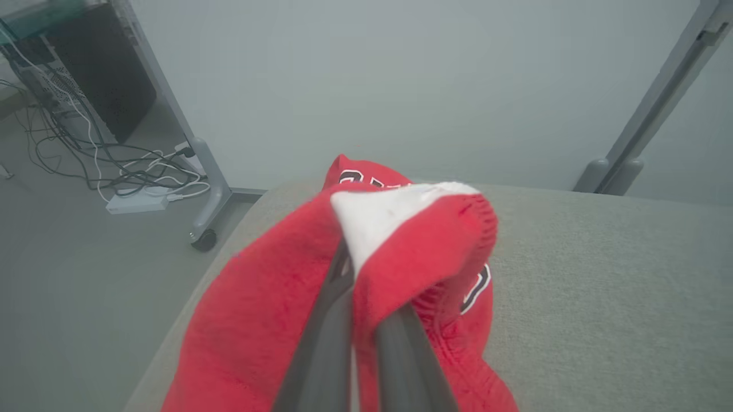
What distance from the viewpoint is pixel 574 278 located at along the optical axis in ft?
0.807

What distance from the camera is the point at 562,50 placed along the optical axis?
0.456 m

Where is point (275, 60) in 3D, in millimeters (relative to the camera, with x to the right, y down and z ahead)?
(-179, -312, 540)

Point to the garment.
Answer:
(257, 320)

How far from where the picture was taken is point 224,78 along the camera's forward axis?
1.905 ft

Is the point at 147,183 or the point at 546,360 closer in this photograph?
the point at 546,360

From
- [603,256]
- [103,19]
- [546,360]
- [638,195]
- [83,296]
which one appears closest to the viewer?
[546,360]

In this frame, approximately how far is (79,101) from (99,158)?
23.2cm

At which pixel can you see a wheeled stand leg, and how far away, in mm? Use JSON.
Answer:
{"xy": [200, 228], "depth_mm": 748}

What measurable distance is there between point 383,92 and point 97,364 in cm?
89.3

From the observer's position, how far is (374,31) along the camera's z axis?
1.570ft

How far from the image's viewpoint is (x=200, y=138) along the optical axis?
2.341 ft

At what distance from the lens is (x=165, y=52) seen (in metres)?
0.553

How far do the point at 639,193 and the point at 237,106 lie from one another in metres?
0.956

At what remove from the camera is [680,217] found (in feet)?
0.978

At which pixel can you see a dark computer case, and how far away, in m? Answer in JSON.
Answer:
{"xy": [108, 74], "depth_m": 1.158}

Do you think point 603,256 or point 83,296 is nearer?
point 603,256

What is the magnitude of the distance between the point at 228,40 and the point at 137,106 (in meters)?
1.212

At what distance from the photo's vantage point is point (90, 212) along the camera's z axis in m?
0.961

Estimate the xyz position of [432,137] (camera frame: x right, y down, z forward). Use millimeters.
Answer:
(142, -183, 614)
